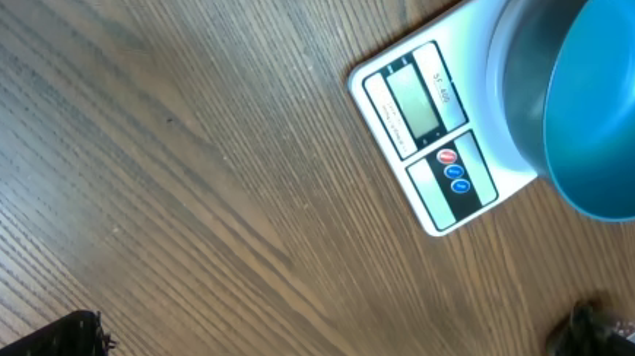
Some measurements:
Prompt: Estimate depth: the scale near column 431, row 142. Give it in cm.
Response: approx. 33.2cm

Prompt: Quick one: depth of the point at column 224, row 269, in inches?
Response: approx. 13.4in

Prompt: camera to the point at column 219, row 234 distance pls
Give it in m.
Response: approx. 0.330m

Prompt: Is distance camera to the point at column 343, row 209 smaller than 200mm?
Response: no

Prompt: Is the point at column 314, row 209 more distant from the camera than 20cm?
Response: yes

